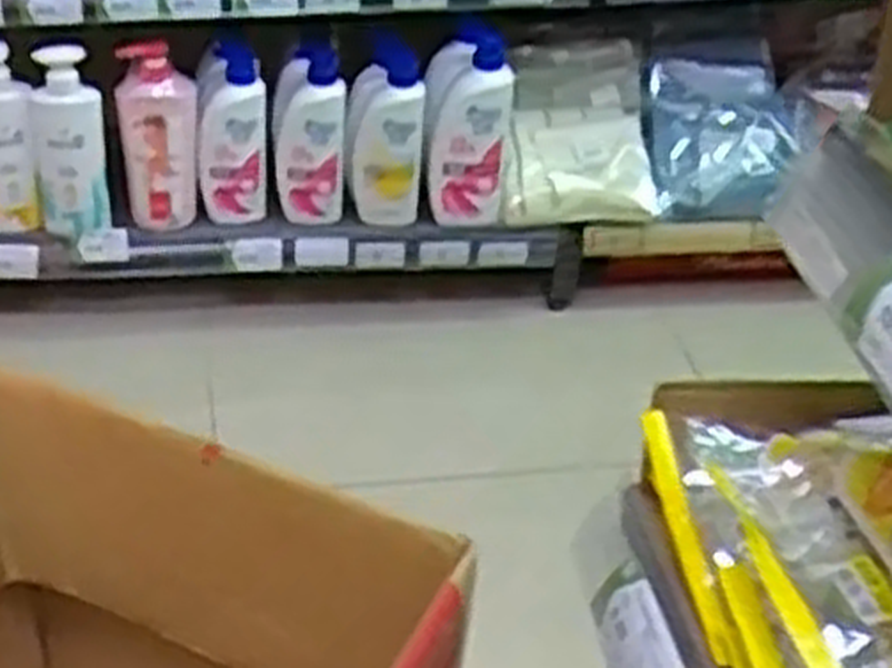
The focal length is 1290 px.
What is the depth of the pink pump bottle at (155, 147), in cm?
154.5
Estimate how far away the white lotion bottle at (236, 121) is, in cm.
155.5
